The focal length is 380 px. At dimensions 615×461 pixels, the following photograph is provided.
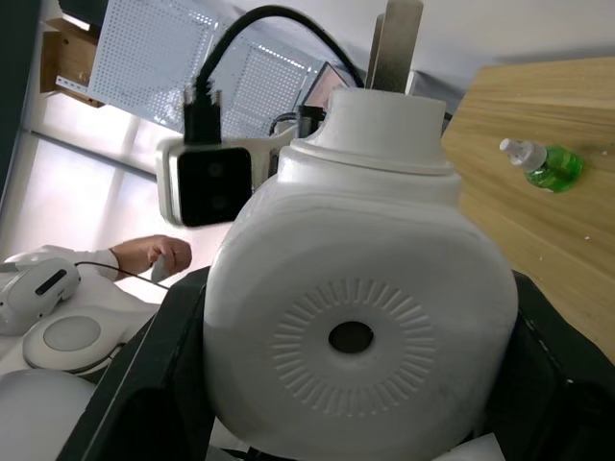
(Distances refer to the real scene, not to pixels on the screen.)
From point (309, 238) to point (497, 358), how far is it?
0.139 ft

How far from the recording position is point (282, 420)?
7.4 cm

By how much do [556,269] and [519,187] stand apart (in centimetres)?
11.7

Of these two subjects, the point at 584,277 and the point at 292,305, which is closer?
the point at 292,305

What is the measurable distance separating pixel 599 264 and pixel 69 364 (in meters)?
0.41

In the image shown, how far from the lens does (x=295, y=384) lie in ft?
0.24

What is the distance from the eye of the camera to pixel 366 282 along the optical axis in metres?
0.07

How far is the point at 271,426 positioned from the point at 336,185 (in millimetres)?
49

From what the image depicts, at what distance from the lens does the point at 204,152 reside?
184mm

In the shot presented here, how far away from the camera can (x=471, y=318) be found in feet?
0.22

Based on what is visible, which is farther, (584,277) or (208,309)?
(584,277)

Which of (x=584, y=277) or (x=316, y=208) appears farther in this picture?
(x=584, y=277)

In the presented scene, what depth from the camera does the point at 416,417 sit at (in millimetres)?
75

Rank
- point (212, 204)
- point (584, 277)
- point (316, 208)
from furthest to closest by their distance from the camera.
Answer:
point (584, 277), point (212, 204), point (316, 208)

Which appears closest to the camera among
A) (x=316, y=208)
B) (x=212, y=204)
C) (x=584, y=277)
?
(x=316, y=208)

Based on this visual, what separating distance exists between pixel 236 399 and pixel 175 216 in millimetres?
137

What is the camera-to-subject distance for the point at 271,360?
0.229 feet

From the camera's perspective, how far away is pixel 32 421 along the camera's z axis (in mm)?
207

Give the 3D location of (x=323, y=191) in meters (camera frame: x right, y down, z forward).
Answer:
(0.003, -0.007, 0.067)

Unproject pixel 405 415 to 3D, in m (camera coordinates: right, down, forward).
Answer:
(0.019, 0.036, 0.075)

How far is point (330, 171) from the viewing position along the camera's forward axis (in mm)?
67

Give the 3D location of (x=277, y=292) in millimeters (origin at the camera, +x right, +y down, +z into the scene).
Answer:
(-5, 10, 65)

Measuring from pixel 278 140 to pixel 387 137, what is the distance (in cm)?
14.5
